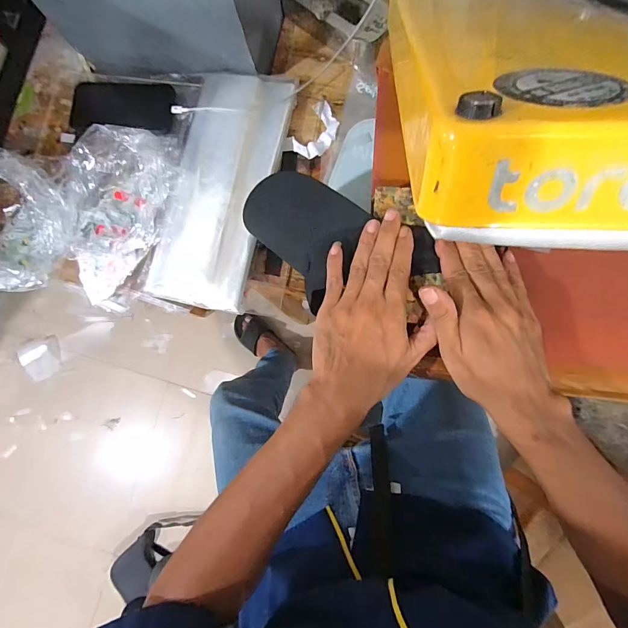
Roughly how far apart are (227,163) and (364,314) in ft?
1.16

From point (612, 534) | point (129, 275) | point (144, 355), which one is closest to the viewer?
point (612, 534)

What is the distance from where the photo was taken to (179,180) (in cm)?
55.1

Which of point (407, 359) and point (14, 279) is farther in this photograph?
point (14, 279)

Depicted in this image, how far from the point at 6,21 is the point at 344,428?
841 mm

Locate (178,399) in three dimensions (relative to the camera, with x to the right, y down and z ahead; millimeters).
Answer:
(-492, 311, 1342)

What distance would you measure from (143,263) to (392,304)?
15.44 inches

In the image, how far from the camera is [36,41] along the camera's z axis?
2.125 ft

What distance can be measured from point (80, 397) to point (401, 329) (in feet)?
4.80

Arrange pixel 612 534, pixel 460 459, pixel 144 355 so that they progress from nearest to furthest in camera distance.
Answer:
1. pixel 612 534
2. pixel 460 459
3. pixel 144 355

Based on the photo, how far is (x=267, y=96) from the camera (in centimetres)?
55.7

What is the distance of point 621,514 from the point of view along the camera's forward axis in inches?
12.07

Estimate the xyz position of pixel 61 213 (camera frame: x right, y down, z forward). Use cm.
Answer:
(-36.4, -14.4, 53.4)

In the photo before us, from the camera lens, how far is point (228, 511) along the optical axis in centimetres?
32.4

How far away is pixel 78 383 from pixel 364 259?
142.5 centimetres

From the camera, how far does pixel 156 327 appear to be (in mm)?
1345

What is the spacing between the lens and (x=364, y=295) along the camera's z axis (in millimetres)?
343

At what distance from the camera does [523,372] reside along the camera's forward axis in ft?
1.02

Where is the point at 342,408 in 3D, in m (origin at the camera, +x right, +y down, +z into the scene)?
(0.025, 0.083, 0.324)

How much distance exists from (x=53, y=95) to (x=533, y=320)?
802 mm

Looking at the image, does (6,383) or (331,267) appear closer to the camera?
(331,267)

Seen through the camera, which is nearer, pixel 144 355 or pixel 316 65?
pixel 316 65

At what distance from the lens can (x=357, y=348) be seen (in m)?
0.33
